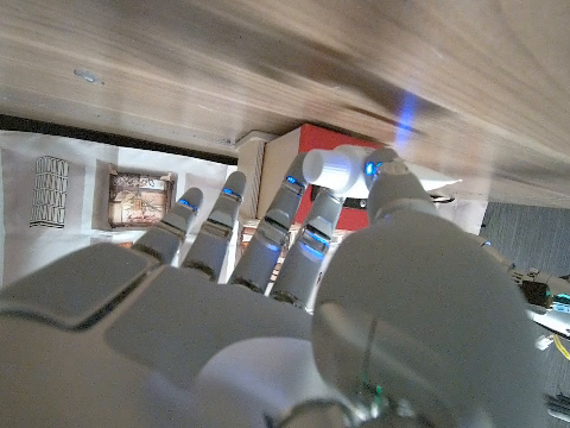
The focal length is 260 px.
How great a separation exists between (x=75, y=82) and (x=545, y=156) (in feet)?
1.42

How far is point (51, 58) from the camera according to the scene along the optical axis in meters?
0.19

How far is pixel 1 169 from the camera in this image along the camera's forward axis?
51.5cm

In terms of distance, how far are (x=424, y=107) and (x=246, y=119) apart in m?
0.17

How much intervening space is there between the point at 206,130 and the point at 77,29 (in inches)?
8.98

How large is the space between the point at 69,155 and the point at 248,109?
517 millimetres

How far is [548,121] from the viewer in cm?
17.1

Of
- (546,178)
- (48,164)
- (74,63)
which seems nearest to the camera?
(74,63)

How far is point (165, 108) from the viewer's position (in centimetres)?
28.7

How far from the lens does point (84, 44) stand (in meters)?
0.16

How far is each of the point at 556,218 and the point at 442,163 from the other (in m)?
1.75

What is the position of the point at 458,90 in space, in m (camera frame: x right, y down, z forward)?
(0.095, -0.062, 0.148)

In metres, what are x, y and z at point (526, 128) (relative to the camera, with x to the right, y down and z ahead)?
(0.166, -0.054, 0.188)

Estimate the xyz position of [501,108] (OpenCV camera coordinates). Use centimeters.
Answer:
(12.9, -5.8, 16.3)

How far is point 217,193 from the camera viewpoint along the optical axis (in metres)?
0.66

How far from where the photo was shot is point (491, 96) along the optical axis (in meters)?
0.15

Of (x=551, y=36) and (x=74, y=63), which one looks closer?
(x=551, y=36)

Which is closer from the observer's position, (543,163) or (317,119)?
(317,119)

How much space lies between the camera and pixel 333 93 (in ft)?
0.58

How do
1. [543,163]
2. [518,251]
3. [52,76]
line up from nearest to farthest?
1. [52,76]
2. [543,163]
3. [518,251]

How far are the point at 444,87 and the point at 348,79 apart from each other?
0.168 feet

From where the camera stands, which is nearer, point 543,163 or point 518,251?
point 543,163

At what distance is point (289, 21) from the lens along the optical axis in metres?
0.11
